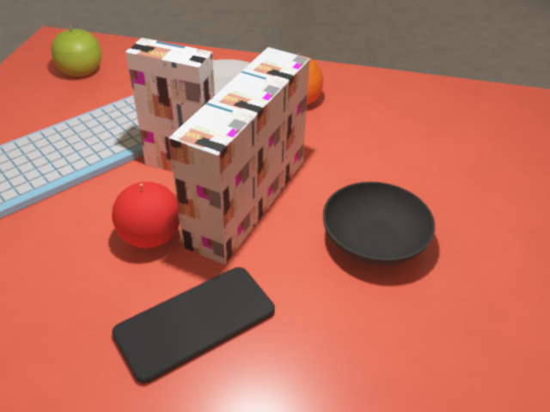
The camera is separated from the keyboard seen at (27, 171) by 759 mm.
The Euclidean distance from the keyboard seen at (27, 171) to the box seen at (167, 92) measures 223 mm.
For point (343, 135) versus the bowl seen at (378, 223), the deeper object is point (343, 135).
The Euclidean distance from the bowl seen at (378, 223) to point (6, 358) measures 442 mm.
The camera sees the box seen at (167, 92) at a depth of 698 mm.
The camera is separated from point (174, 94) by 697 mm.
